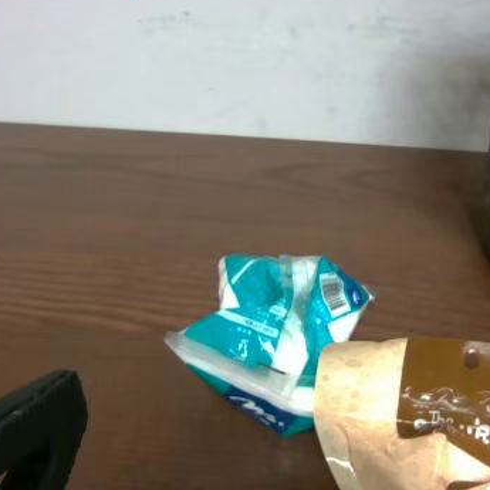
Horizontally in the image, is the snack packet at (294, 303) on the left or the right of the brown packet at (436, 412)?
left
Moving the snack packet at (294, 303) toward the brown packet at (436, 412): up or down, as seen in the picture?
down
